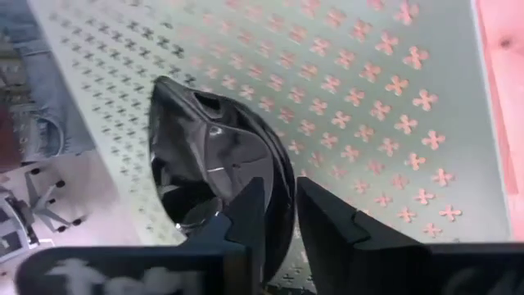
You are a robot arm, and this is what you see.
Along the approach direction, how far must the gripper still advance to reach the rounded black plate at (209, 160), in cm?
2.2

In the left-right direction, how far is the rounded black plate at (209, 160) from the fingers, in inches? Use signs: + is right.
-1.4

